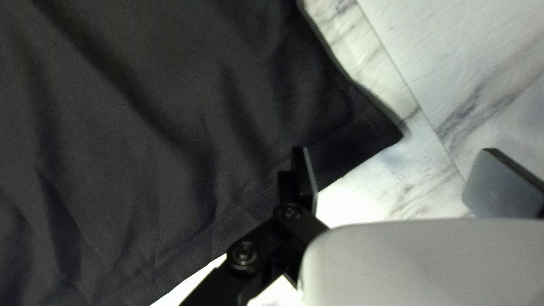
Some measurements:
Straight-line distance, the shirt near (x=142, y=114) to the table near (x=493, y=51): 7.5 in.
The estimated depth of pixel (x=381, y=267) from the camera is 2.7 in.
Relative to the camera, the table near (x=493, y=51) sits at a depth of 6.3 in.
Looking through the camera, the shirt near (x=142, y=114) is about 6.3 in away.
Depth comparison of pixel (x=29, y=250) and pixel (x=403, y=289): the farther is pixel (x=29, y=250).
From the viewpoint of this photo, pixel (x=54, y=172) is 6.7 in away.
Measured from the camera, pixel (x=221, y=36) is 5.7 in away.
The range from the camera to pixel (x=146, y=212) is 7.4 in.
